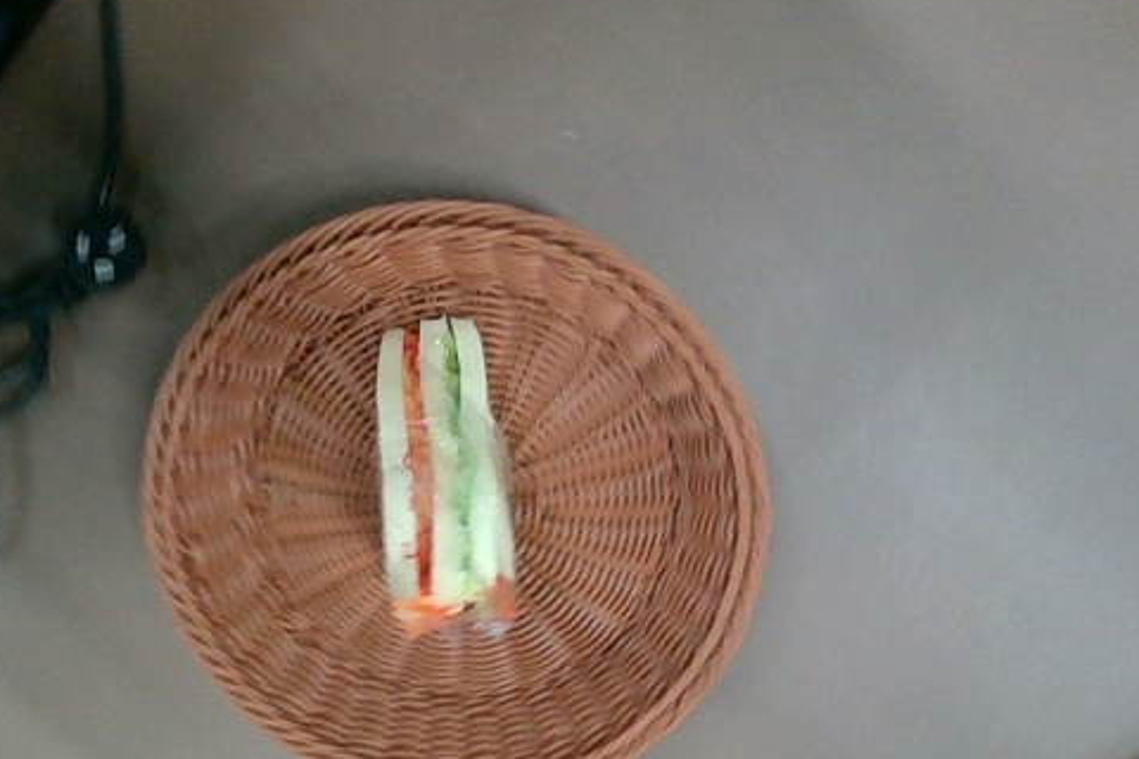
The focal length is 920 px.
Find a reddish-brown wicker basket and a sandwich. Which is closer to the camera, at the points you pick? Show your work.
Reddish-brown wicker basket: at (639, 477), depth ≈ 46.2 cm
Sandwich: at (449, 537), depth ≈ 38.2 cm
Comparison: 38.2 < 46.2
Answer: sandwich
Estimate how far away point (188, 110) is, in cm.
43.8
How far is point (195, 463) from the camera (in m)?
0.44
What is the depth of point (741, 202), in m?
0.44
